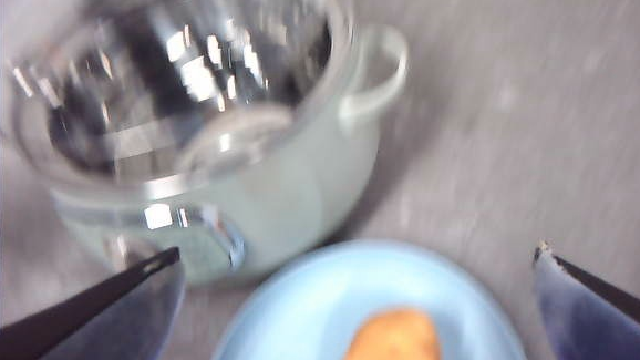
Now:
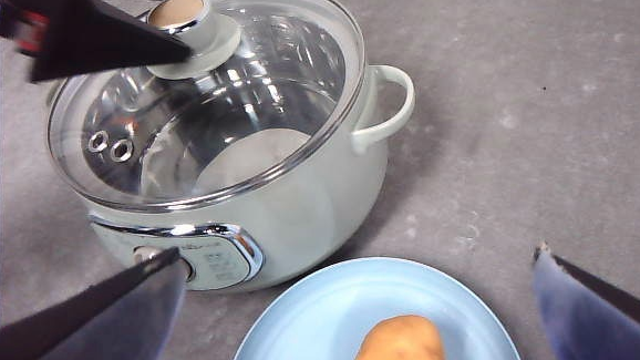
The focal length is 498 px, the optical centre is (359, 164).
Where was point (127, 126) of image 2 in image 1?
[98, 103]
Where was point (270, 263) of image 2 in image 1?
[252, 253]
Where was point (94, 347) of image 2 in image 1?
on the gripper
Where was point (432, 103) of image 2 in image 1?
[428, 74]
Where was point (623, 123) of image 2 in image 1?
[631, 97]
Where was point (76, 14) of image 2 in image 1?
moved
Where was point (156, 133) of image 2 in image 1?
[128, 110]
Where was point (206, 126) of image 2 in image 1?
[183, 103]
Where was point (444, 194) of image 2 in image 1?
[440, 174]
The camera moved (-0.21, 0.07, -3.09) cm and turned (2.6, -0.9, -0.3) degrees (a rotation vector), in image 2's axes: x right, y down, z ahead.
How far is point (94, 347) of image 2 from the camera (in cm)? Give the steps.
In image 1: it moves with the camera, so can't triangulate
Depth ≈ 7.4 cm
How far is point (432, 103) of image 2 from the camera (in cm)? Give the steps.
In image 1: (428, 74)
Lens distortion: small
With the camera's turn undone = (428, 74) rotated by (-2.6, 0.9, 0.3) degrees = (436, 97)
Disparity in y = 97 - 103 = -6 px, too small to triangulate
Depth ≈ 51.1 cm
